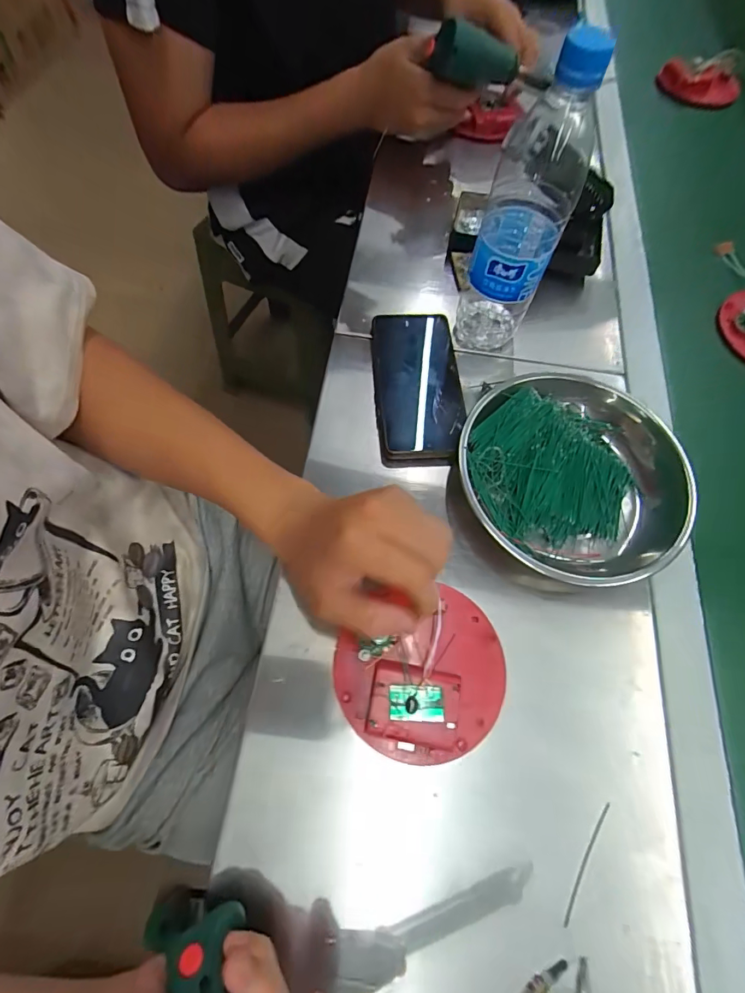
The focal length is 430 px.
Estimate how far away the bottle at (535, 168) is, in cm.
35.7
